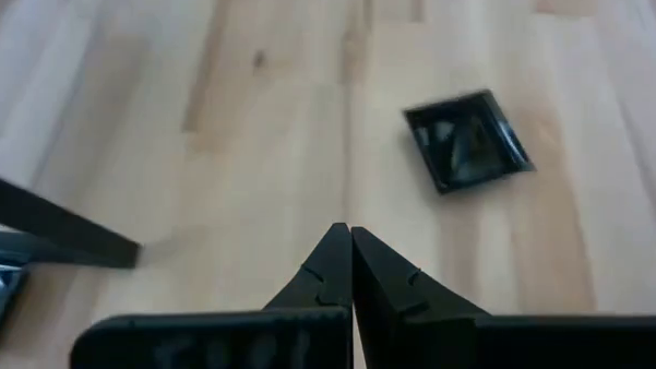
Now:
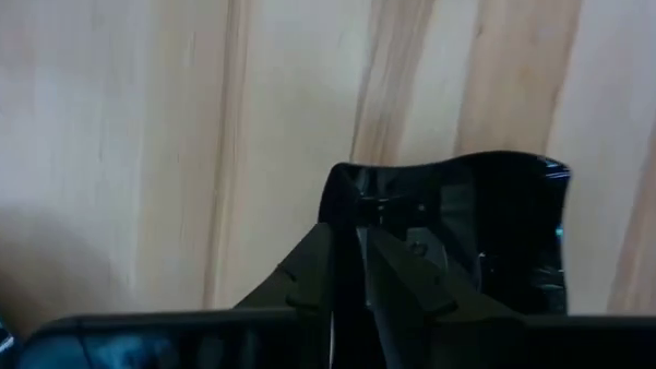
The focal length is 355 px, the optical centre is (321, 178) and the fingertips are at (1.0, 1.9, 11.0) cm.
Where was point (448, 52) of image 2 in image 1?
[496, 256]
